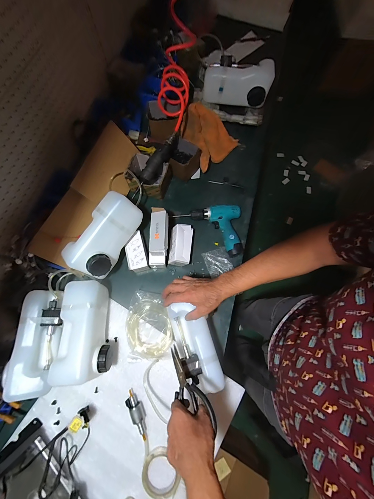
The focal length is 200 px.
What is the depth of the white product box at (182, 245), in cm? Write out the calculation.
Edge pixels: (183, 224), (178, 266)
Real span ≈ 14.9 cm
Span in the image = √((183 - 178)² + (266 - 224)²) = 42 px
Distance from the camera = focal length · real span / span in the image = 200 · 14.9 / 42 = 71.0 cm
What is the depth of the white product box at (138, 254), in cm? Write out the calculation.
Edge pixels: (137, 230), (146, 271)
Real span ≈ 14.7 cm
Span in the image = √((146 - 137)² + (271 - 230)²) = 42 px
Distance from the camera = focal length · real span / span in the image = 200 · 14.7 / 42 = 70.0 cm
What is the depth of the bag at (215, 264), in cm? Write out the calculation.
Edge pixels: (212, 250), (222, 274)
Real span ≈ 9.1 cm
Span in the image = √((222 - 212)² + (274 - 250)²) = 26 px
Distance from the camera = focal length · real span / span in the image = 200 · 9.1 / 26 = 70.0 cm
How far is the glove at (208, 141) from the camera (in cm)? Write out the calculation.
Edge pixels: (188, 106), (228, 155)
Real span ≈ 25.4 cm
Span in the image = √((228 - 188)² + (155 - 106)²) = 63 px
Distance from the camera = focal length · real span / span in the image = 200 · 25.4 / 63 = 80.6 cm
